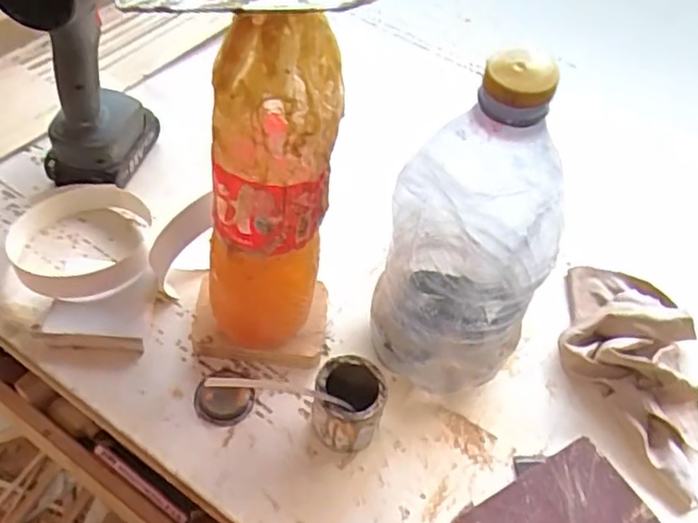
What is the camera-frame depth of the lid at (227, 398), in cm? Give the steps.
Opposite edges: (194, 397), (255, 397)
Real size across the view ≈ 4.8 cm
Apparent size = 255 - 194 = 61 px
Focal length ≈ 650 px
Depth = focal length × real size / apparent size = 650 × 4.8 / 61 = 51.1 cm
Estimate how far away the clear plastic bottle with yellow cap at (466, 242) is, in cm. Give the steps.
Opposite edges: (509, 49), (442, 391)
Real size across the view ≈ 24.9 cm
Apparent size = √((509 - 442)² + (391 - 49)²) = 349 px
Depth = focal length × real size / apparent size = 650 × 24.9 / 349 = 46.4 cm
